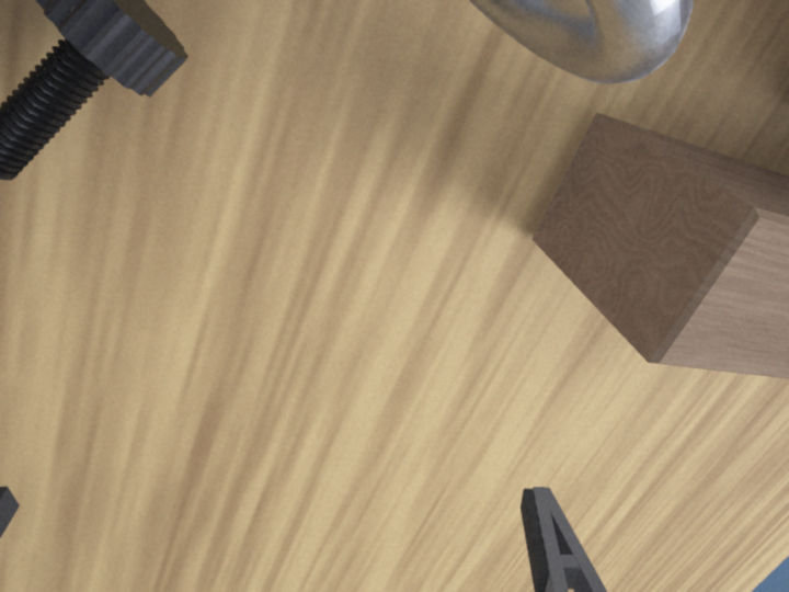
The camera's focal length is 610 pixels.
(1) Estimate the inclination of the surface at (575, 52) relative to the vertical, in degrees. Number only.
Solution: 12
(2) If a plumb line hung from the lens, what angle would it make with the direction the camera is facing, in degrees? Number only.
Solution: 39
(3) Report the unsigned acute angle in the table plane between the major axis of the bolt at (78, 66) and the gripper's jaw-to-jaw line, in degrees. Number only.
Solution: 38
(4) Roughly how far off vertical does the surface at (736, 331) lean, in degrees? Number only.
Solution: 90
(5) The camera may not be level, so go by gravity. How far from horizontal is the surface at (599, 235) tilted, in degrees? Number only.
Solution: 90
